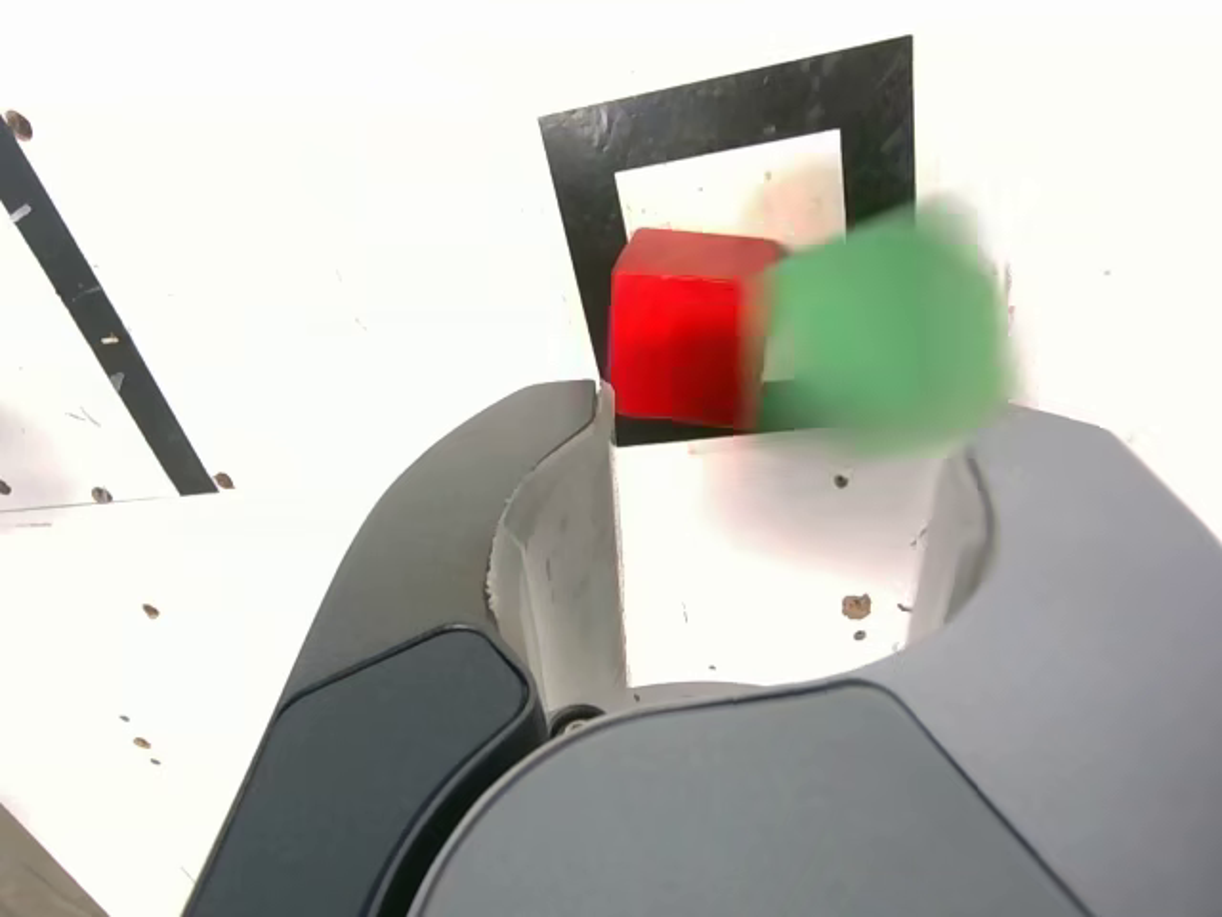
Set the gripper width for the red cube: how wide is it? (in cm) A rough figure will do. Just the number. 4
Not the pixel distance, the real one: how far is the red cube seen at (x=684, y=344) from the thin black strip seen at (x=48, y=243)? (in cm) A rough figure will do. Just the number. 23
